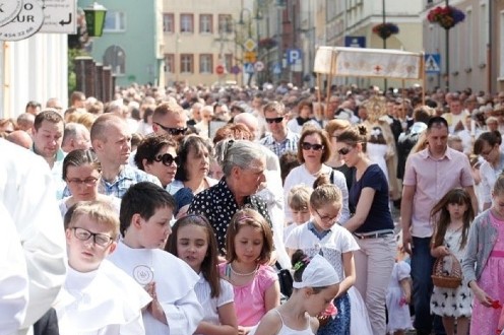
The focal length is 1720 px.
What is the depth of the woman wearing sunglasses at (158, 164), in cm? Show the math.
Edges: (163, 135), (164, 188)
Real size ~ 32.2 cm
Size in the image = sqrt((164 - 163)**2 + (188 - 135)**2) = 53 px
Distance = focal length * real size / size in the image = 1720 * 32.2 / 53 = 1045.0 cm
